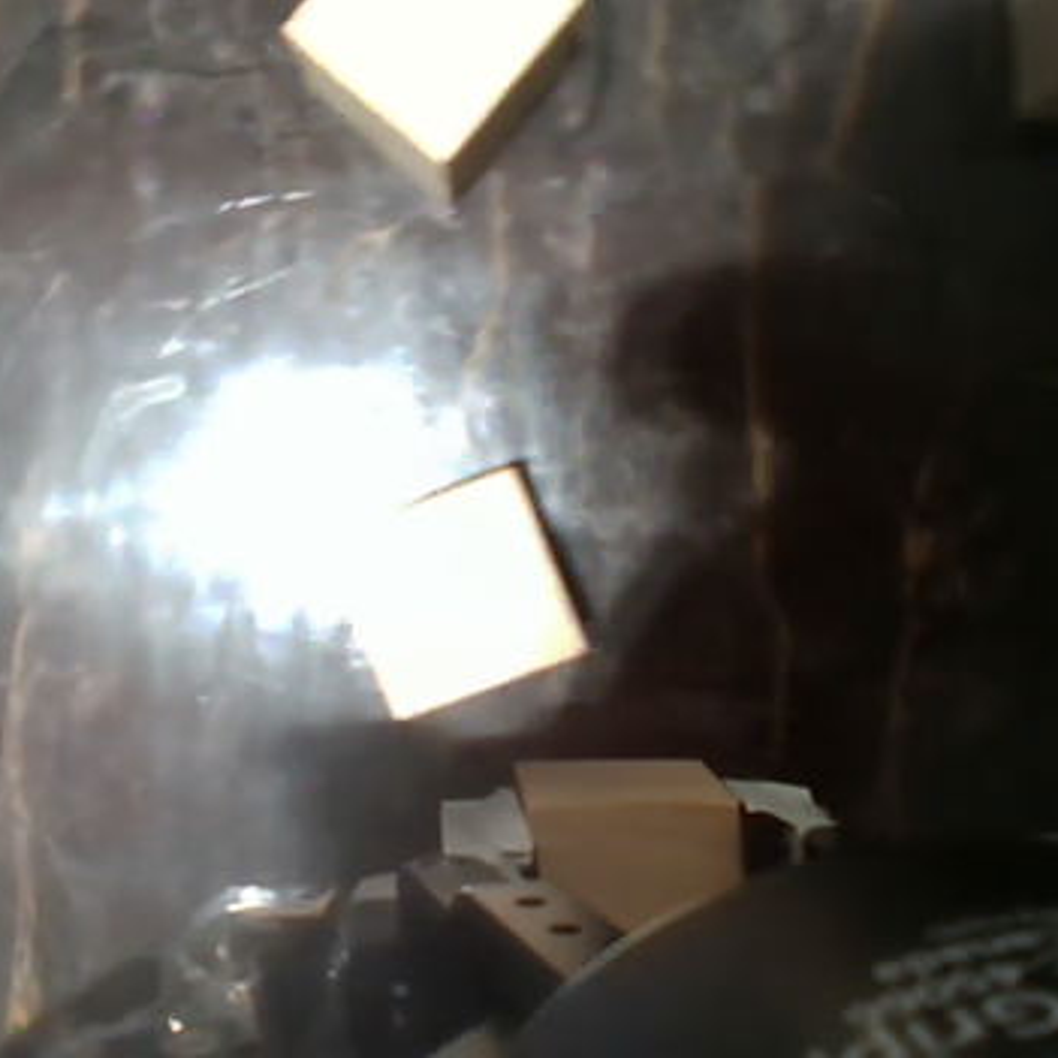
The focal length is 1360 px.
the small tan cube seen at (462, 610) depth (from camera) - 19.9 cm
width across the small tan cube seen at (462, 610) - 3.1 cm
